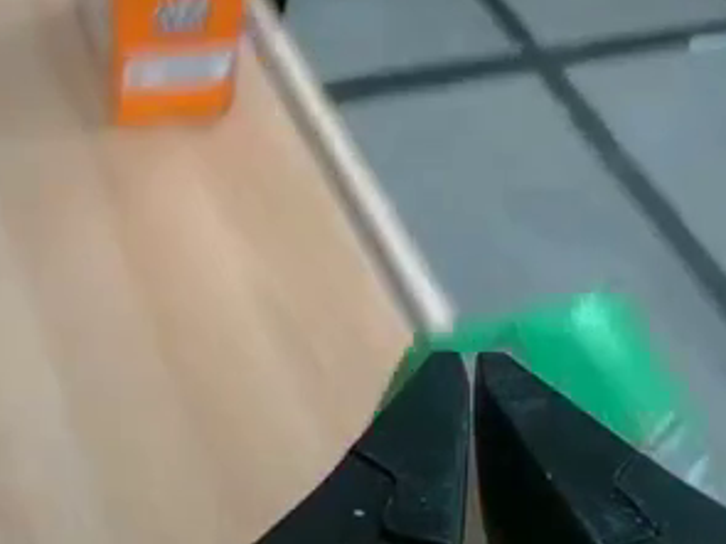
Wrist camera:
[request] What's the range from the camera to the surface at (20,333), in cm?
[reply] 23.9 centimeters
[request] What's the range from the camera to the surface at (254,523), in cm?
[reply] 22.2 centimeters
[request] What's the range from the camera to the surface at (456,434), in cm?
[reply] 8.0 centimeters
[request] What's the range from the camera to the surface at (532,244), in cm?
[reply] 145.7 centimeters
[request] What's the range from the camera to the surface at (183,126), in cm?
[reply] 29.7 centimeters
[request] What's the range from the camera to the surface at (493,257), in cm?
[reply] 142.2 centimeters
